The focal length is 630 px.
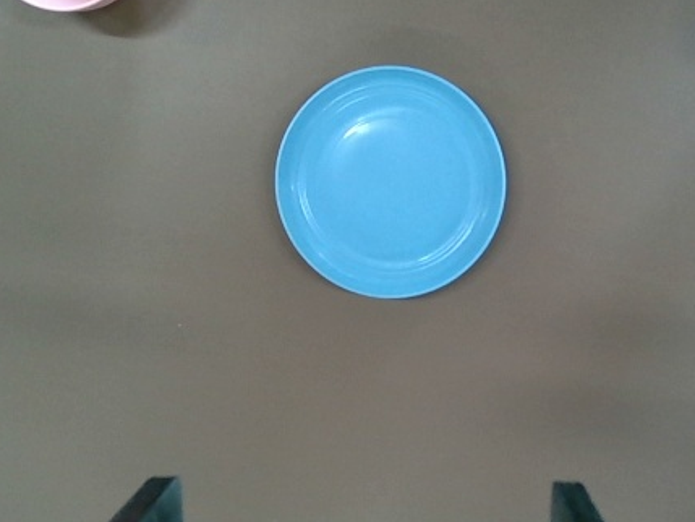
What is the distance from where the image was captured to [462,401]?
1.931 ft

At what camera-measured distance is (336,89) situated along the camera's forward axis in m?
0.54

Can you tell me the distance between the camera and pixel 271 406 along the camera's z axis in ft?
2.02

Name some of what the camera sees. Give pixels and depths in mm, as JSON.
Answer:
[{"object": "blue plate", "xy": [391, 182], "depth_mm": 558}]

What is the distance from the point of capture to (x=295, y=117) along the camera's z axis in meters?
0.55

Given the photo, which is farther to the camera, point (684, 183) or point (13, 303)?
point (13, 303)

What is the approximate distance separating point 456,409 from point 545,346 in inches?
4.10

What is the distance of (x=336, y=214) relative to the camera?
1.864ft

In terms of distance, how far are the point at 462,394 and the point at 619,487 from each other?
0.591 feet

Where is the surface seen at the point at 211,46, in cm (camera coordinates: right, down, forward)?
(-11.8, -18.8, 56.7)

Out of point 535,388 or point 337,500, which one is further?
point 337,500

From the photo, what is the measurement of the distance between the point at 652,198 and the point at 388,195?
235 mm

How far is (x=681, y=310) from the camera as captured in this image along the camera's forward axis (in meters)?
0.54

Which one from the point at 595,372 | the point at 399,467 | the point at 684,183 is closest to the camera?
the point at 684,183

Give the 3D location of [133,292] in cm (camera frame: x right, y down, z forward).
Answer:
(-20.0, 3.0, 61.6)

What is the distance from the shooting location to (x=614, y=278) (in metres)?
0.55

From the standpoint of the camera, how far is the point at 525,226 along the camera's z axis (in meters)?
0.55

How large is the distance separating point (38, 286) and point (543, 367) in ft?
1.60
